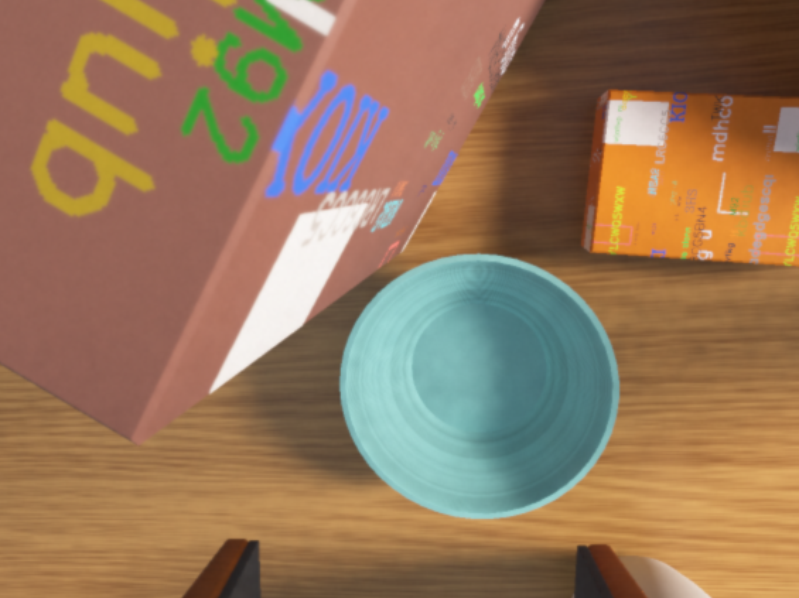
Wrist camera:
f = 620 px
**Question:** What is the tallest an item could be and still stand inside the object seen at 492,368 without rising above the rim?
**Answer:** Roughly 1.2 in.

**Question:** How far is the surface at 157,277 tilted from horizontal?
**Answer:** Roughly 0°.

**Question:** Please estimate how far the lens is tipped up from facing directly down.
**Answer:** Roughly 14°.

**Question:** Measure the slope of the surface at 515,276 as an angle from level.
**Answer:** Roughly 56°.

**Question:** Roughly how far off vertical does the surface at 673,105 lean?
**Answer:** Roughly 90°.

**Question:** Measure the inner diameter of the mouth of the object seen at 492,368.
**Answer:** Roughly 3.9 in.

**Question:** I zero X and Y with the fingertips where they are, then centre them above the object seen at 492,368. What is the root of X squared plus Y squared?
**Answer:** Roughly 0.4 in.

